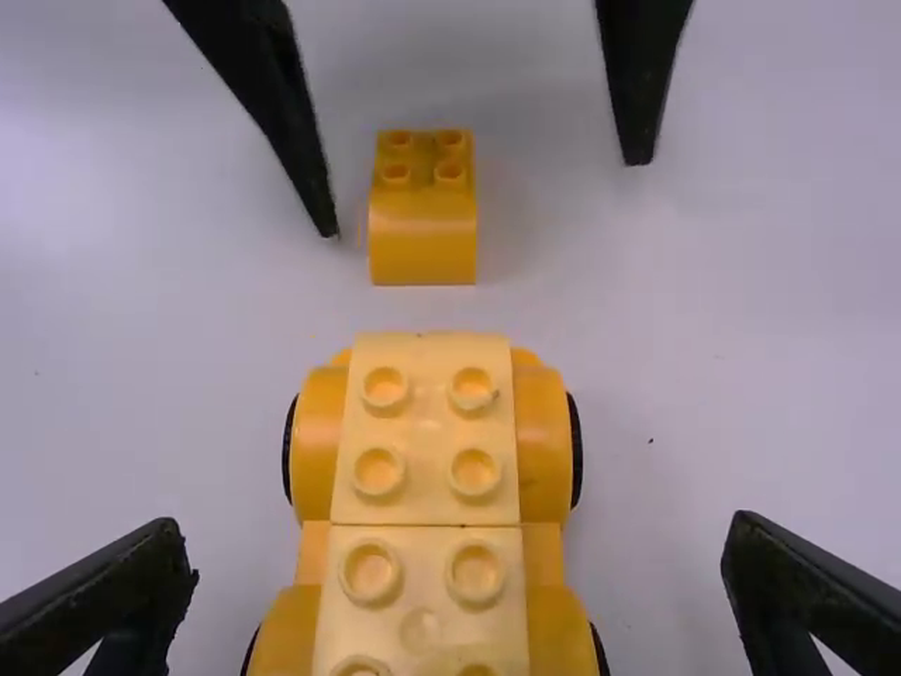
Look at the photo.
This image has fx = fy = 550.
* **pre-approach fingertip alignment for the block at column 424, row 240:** 0.4 in to the left, then 1.2 in up
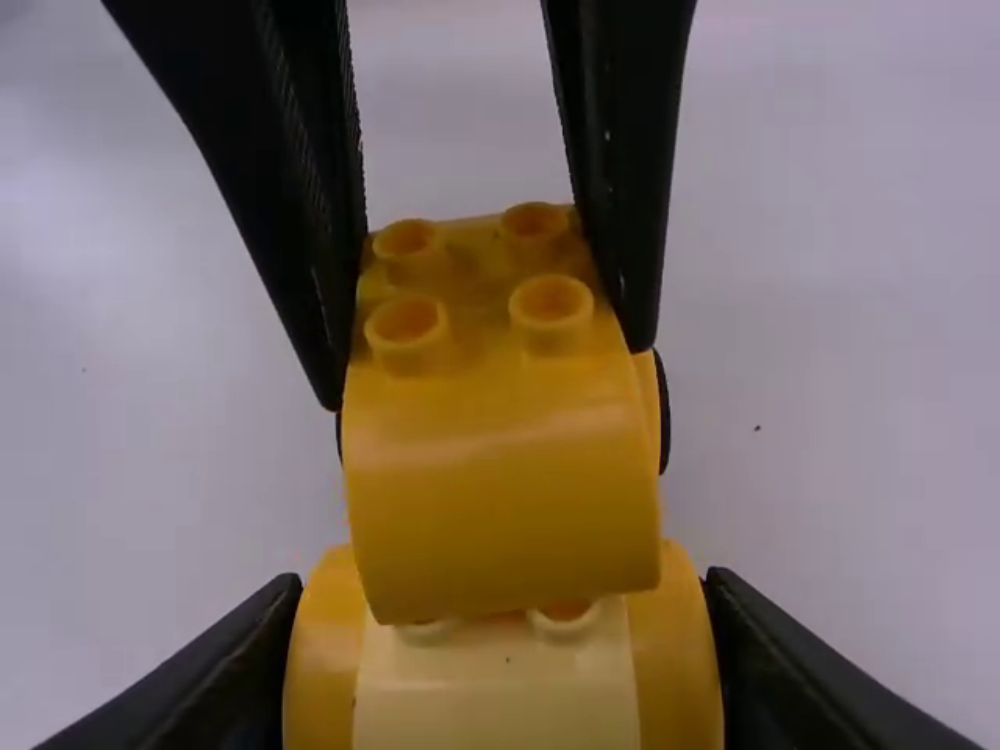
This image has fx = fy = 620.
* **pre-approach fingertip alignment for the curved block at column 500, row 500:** 0.0 in to the left, then 1.3 in up
